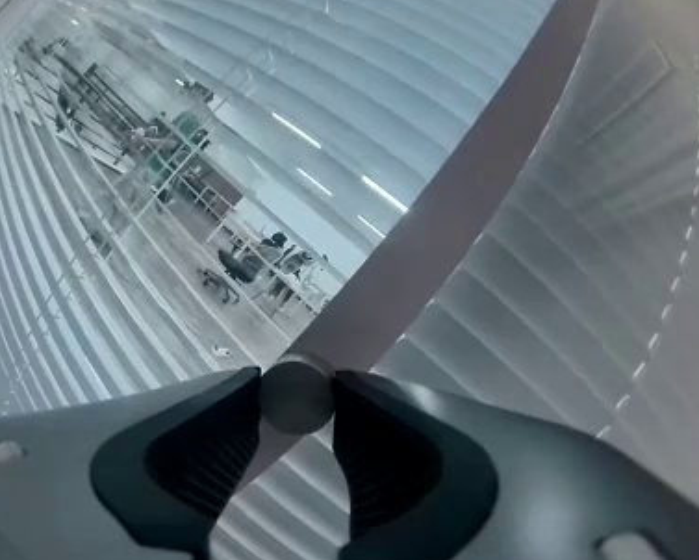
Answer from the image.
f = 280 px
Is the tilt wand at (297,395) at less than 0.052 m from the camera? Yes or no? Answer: no
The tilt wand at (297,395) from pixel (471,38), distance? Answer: It's about 0.248 m.
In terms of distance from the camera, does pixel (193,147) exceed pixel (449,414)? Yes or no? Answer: yes
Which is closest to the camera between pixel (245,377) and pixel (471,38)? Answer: Pixel (245,377) is closest.
